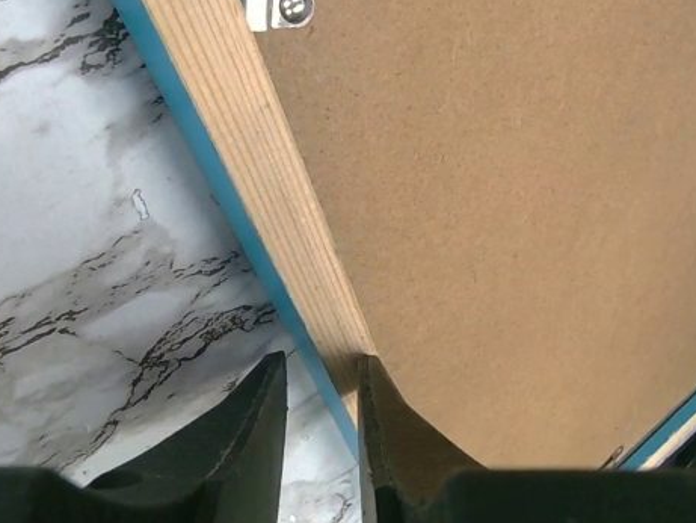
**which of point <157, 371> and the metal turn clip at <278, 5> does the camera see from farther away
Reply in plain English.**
When point <157, 371> and the metal turn clip at <278, 5> are compared by camera distance, the farther is point <157, 371>.

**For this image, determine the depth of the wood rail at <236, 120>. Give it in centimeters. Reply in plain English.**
From where the picture was taken, the wood rail at <236, 120> is about 10.8 centimeters away.

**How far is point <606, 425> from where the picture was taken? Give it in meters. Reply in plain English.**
Seen from the camera, point <606, 425> lies at a depth of 0.297 meters.

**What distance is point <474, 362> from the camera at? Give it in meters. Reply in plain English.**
Point <474, 362> is at a depth of 0.200 meters.

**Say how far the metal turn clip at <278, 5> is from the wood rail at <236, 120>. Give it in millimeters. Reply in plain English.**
As the crow flies, the metal turn clip at <278, 5> to the wood rail at <236, 120> is 23 millimeters.

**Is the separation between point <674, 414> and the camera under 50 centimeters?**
Yes.

